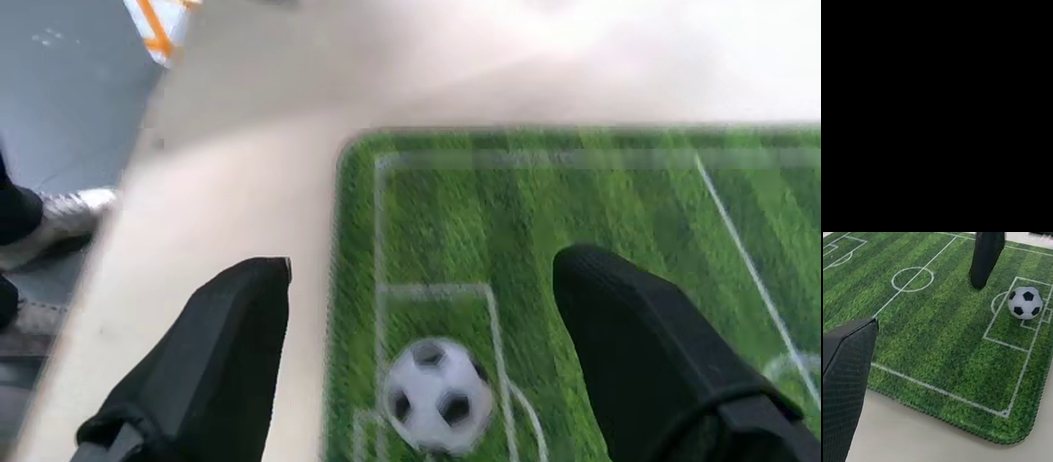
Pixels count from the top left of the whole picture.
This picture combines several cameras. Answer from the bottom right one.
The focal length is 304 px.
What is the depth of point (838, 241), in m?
0.294
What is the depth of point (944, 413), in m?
0.145
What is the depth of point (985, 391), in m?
0.156
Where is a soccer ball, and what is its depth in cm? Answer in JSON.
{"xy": [1025, 302], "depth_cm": 19.1}
